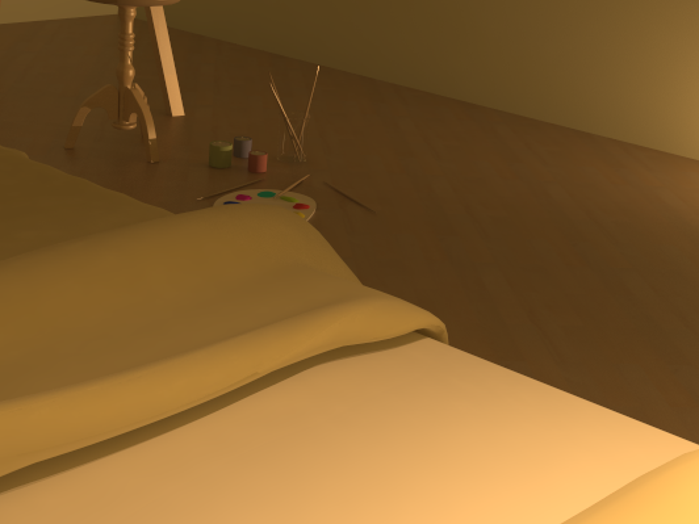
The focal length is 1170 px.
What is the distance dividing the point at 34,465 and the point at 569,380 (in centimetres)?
144

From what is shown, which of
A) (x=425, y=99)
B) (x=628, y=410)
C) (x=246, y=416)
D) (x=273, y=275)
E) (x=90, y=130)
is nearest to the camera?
(x=246, y=416)

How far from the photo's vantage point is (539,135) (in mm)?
4507

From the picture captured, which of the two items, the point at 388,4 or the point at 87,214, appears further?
the point at 388,4

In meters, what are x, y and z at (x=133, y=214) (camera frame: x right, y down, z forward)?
(-0.37, -0.08, 2.00)

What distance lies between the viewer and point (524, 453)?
4.72 feet

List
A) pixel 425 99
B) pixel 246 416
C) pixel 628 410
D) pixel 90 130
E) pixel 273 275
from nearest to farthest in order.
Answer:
pixel 246 416 < pixel 273 275 < pixel 628 410 < pixel 90 130 < pixel 425 99

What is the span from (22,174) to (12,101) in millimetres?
2295

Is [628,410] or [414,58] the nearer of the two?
[628,410]

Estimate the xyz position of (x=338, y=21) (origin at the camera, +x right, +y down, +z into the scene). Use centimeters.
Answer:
(-5, -111, 531)

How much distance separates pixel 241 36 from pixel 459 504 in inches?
183

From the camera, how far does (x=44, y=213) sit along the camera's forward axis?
1.98 m

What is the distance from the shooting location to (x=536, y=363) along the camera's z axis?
258cm

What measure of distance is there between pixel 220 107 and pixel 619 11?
1594 mm

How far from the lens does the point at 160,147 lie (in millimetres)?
3923

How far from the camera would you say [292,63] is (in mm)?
5411

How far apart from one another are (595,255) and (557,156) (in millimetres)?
1033

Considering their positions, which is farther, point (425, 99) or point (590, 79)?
point (425, 99)

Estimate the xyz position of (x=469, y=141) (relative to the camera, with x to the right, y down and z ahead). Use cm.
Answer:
(45, -45, 434)

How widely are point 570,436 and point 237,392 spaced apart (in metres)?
0.43

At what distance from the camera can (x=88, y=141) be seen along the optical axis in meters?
3.93

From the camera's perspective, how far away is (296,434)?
1.44m

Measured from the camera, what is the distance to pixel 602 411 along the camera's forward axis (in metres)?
1.56
